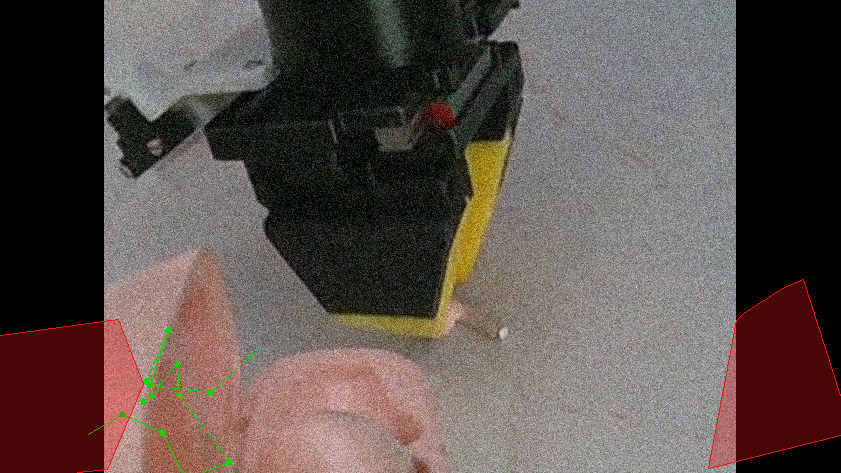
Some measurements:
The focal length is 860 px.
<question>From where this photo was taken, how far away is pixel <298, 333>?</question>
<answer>Roughly 324 mm</answer>
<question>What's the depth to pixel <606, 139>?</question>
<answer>Roughly 379 mm</answer>
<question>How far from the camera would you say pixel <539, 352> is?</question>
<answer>Roughly 297 mm</answer>
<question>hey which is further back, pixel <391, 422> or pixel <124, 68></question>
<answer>Pixel <124, 68></answer>
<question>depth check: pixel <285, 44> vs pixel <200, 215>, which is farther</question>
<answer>Pixel <200, 215></answer>
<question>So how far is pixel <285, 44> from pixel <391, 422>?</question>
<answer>Roughly 172 mm</answer>
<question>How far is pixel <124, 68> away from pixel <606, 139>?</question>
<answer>Roughly 206 mm</answer>
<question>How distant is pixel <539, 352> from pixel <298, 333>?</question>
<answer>Roughly 91 mm</answer>
